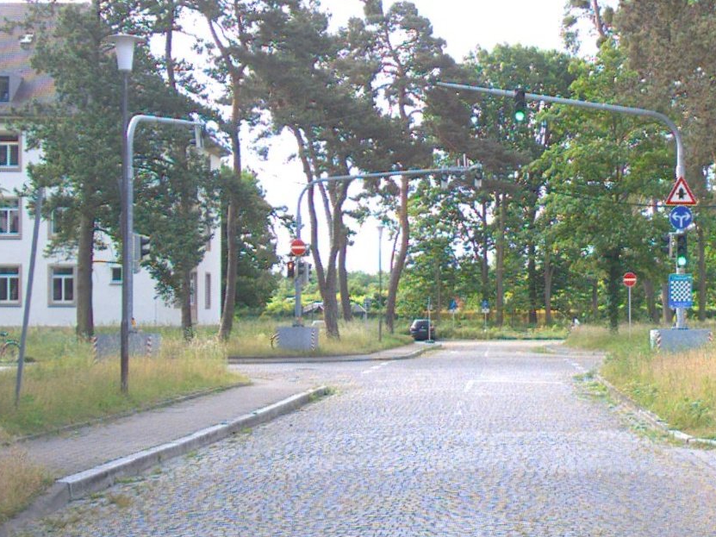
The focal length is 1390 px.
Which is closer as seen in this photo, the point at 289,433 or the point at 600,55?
the point at 289,433

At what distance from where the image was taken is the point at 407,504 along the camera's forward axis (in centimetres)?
1112

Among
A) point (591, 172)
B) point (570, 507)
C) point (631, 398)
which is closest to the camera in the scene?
point (570, 507)

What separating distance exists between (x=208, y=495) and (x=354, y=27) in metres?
68.4

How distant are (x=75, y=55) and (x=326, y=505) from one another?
141ft

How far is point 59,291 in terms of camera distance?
3224 inches

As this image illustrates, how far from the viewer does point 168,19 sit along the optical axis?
55.6 m

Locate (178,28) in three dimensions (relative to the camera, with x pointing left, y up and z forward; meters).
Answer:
(6.36, 8.19, 51.54)

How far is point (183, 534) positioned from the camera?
10056mm

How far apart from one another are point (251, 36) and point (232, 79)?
6.19m

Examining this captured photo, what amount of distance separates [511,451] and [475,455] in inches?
23.6

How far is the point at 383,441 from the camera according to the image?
1696 cm

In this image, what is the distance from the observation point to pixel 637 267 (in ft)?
212

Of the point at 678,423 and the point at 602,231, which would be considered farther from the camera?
the point at 602,231

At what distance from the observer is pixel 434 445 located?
53.3 ft

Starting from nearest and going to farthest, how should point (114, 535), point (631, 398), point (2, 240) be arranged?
point (114, 535)
point (631, 398)
point (2, 240)

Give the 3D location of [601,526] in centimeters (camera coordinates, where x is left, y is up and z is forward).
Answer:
(-177, -179, 996)

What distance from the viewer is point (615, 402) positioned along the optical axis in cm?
2600

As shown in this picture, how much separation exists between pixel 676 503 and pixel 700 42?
25685 millimetres

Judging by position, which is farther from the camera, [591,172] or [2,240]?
[2,240]

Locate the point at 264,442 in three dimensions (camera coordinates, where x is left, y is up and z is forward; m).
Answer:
(1.16, -2.09, 17.78)

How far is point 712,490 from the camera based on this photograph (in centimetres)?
1204

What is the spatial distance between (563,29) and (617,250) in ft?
57.2
